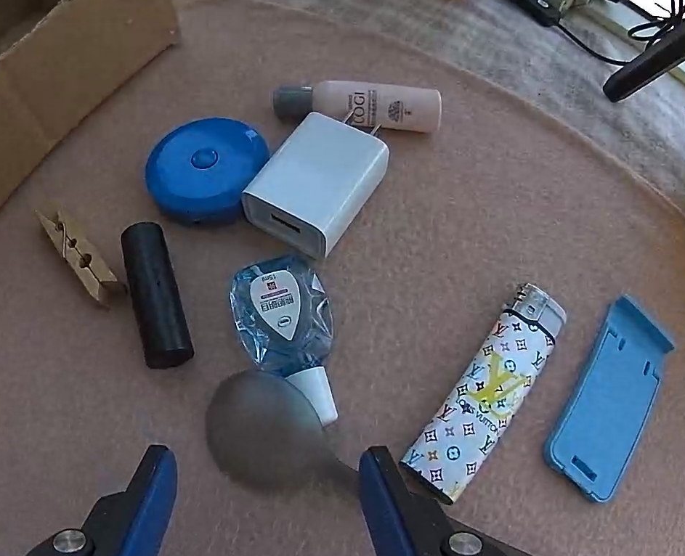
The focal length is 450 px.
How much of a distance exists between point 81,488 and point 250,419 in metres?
0.066

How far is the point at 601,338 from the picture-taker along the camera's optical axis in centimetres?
15.8

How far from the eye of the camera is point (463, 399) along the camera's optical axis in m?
0.137

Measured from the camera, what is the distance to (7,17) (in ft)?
0.732

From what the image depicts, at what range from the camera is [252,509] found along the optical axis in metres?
0.125

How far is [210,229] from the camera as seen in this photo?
0.546ft

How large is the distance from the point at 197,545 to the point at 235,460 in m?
0.031

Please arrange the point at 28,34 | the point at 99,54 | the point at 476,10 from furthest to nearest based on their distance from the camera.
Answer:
the point at 476,10
the point at 99,54
the point at 28,34

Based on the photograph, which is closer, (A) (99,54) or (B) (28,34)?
(B) (28,34)

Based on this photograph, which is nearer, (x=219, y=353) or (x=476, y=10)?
(x=219, y=353)

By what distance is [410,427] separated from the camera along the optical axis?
141 millimetres

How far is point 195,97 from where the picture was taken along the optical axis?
19.9 cm

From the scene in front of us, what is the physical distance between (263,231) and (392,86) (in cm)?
8.6

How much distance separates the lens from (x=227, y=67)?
0.690 feet

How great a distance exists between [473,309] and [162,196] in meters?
0.123

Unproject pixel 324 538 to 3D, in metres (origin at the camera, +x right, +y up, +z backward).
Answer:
(-0.003, -0.081, -0.123)

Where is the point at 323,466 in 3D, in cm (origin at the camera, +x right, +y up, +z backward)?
(-0.5, -5.9, -13.3)

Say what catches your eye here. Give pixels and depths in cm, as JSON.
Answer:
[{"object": "spoon", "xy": [264, 435], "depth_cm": 12.9}]
